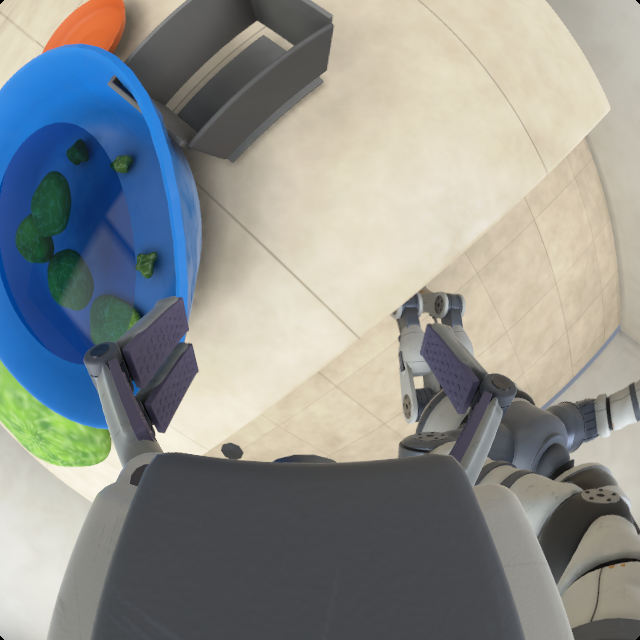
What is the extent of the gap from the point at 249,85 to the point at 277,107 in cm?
10.3

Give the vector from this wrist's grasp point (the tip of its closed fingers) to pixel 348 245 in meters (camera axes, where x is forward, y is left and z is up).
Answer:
(0.267, -0.050, 0.122)

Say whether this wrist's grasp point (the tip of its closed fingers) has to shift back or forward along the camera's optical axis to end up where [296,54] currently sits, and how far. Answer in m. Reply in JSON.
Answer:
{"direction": "forward", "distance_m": 0.022}

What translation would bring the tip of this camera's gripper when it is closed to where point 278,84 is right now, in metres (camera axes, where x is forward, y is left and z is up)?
(0.060, 0.034, 0.239)

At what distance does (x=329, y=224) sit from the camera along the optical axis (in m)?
0.384

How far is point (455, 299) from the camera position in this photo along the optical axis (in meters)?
0.850

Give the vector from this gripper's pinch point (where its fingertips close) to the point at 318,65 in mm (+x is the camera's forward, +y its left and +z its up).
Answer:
(71, -5, 287)

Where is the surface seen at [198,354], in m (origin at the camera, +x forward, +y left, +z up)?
(0.479, 0.232, -0.066)

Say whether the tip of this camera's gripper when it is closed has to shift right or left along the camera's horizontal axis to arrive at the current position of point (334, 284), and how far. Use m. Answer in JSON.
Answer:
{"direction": "right", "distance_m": 0.029}

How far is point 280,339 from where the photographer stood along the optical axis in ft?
1.540

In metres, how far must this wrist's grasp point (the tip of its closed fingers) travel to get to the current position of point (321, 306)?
0.313

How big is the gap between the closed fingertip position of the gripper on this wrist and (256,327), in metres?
0.341

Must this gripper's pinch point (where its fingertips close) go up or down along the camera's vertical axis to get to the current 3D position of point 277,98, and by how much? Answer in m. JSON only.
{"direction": "up", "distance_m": 0.250}

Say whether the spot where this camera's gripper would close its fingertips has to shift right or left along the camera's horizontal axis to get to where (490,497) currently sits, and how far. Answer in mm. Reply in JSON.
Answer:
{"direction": "right", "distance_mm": 36}

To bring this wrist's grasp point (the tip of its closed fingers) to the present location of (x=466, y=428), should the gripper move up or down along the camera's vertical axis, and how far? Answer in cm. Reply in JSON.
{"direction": "down", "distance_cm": 2.4}

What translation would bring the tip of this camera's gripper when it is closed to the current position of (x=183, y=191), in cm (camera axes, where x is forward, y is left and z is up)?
(6.5, 11.3, 12.1)

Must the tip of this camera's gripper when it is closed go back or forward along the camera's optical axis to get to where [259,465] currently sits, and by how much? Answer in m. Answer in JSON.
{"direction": "back", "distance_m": 0.111}

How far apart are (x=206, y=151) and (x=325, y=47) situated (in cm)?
16.1

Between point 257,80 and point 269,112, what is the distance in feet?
0.311

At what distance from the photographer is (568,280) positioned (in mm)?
1261
